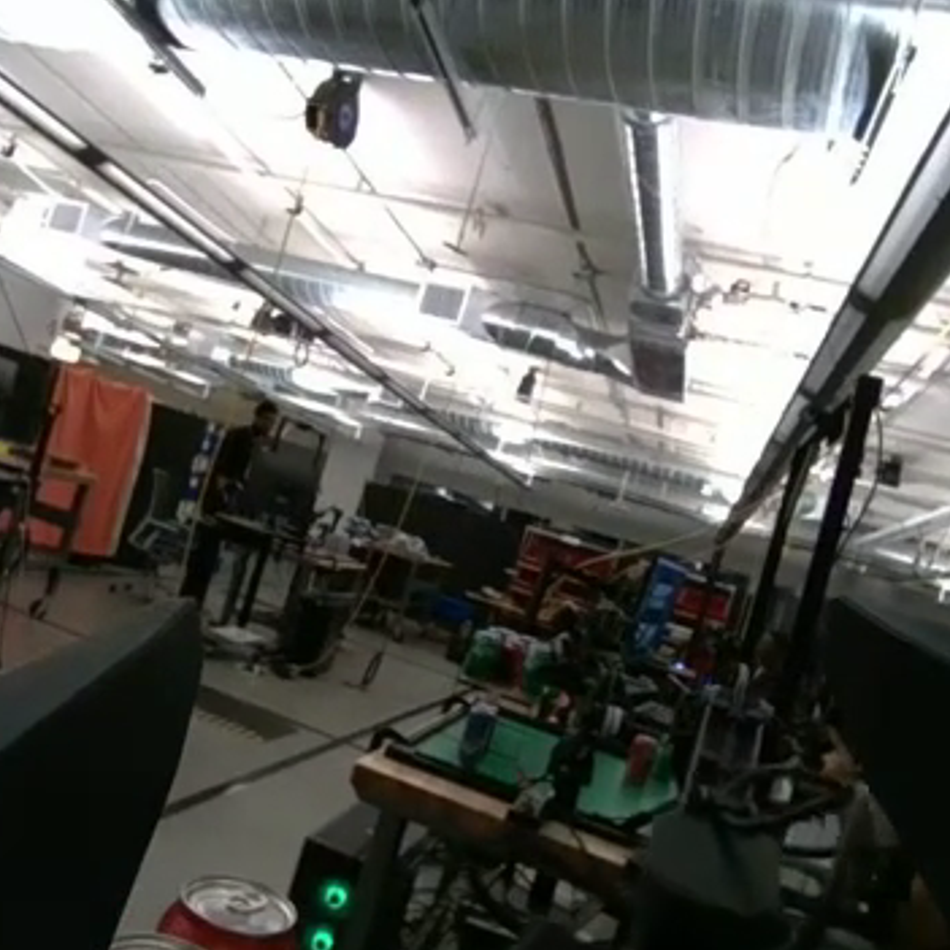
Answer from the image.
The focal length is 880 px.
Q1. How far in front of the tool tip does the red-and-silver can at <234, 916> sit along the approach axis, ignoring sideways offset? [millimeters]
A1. 202 millimeters.

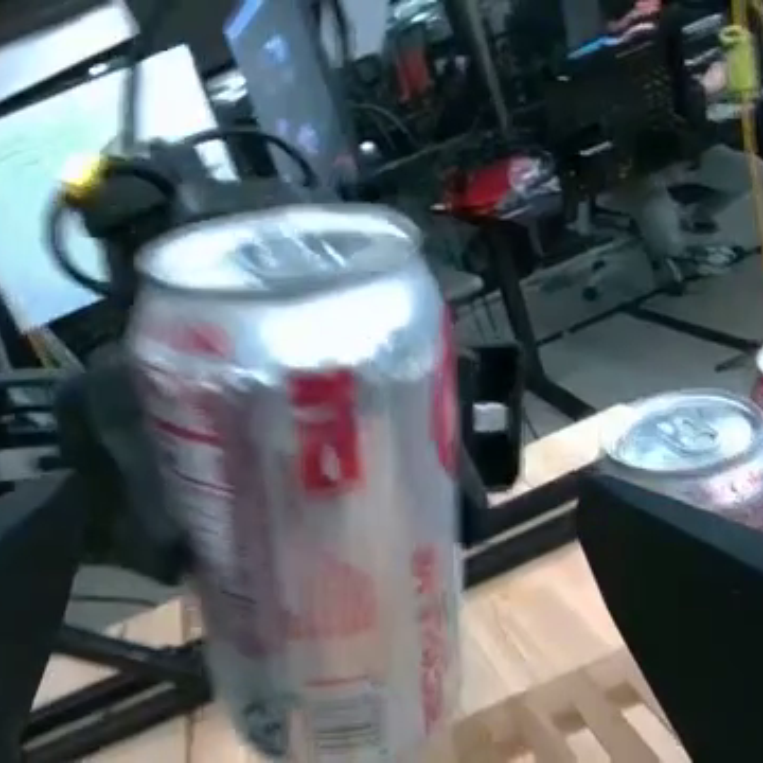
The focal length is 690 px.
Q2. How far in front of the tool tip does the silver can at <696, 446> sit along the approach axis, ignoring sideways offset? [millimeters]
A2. 123 millimeters.

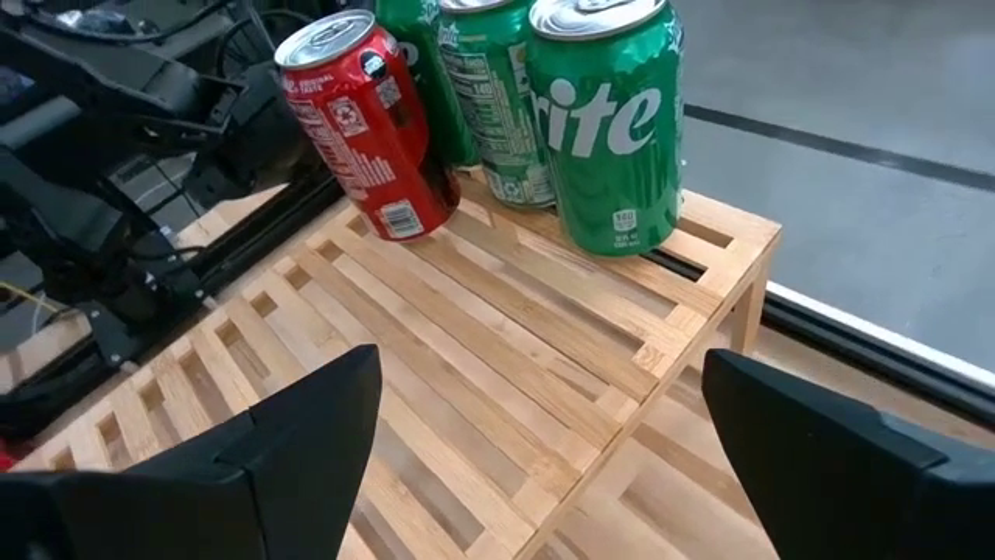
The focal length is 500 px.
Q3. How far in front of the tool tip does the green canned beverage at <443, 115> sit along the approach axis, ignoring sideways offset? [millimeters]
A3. 228 millimeters.

